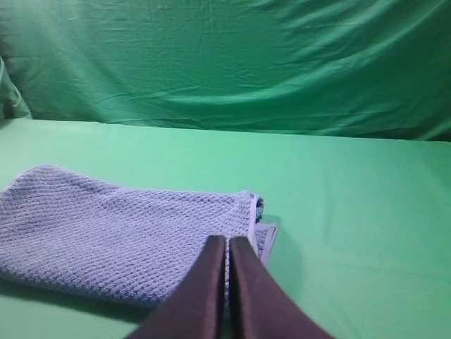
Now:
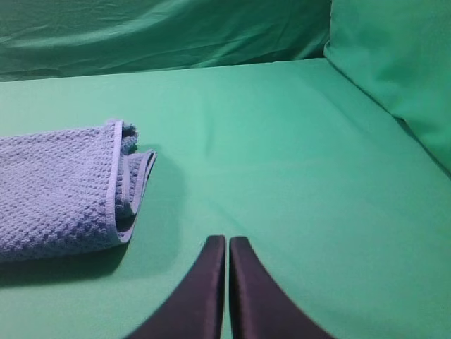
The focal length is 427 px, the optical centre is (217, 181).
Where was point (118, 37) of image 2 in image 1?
[254, 101]
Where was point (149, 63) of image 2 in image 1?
[277, 125]
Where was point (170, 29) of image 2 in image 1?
[301, 98]
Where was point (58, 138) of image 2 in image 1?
[201, 200]
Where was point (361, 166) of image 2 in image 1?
out of view
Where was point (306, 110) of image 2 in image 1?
[423, 201]
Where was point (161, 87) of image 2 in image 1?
[286, 155]
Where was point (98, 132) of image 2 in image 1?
[233, 200]
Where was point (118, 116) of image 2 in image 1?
[248, 181]
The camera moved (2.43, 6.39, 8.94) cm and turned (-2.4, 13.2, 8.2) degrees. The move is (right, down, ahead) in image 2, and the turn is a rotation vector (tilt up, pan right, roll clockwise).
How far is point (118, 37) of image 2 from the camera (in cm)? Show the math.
In image 1: (254, 101)
Lens distortion: small
Corrected for the turn = (254, 101) rotated by (2.4, -13.2, -8.2) degrees = (142, 84)
Shift in y = 84 - 37 = 47 px
Pixels from centre = 84 - 181 = -97 px
Depth = (focal length × move down - pixels from centre × move ahead) / shift = (427 × 6.39 - (-97) × 8.94) / 47 = (2728.53 - (-867.18)) / 47 = 3595.71 / 47 = 76.5 cm
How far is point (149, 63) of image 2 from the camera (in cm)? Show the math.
In image 1: (277, 125)
Lens distortion: small
Corrected for the turn = (277, 125) rotated by (2.4, -13.2, -8.2) degrees = (169, 106)
Shift in y = 106 - 63 = 43 px
Pixels from centre = 106 - 181 = -75 px
Depth = (focal length × move down - pixels from centre × move ahead) / shift = (427 × 6.39 - (-75) × 8.94) / 43 = (2728.53 - (-670.5)) / 43 = 3399.03 / 43 = 79.0 cm
